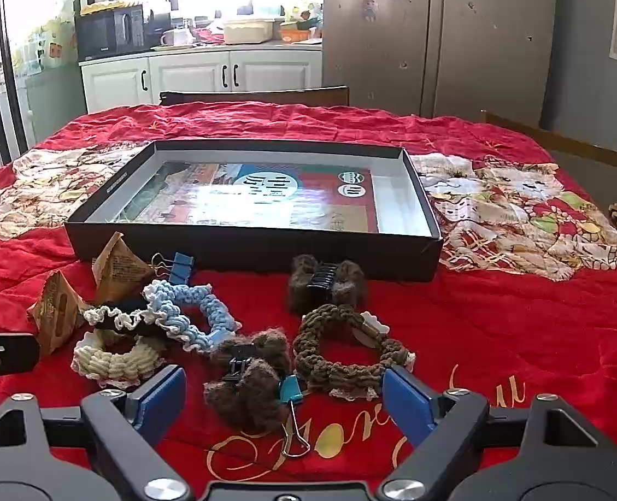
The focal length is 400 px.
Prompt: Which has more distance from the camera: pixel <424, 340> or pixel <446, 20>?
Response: pixel <446, 20>

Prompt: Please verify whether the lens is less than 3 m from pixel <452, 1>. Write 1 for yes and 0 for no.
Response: 1

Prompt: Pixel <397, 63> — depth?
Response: 1.43 m

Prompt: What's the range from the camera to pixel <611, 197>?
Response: 0.55 m

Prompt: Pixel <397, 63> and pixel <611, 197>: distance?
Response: 1.09 m

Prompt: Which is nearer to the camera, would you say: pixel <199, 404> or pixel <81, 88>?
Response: pixel <199, 404>

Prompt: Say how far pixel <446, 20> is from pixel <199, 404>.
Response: 1.57 m

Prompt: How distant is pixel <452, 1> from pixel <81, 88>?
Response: 2.06 m

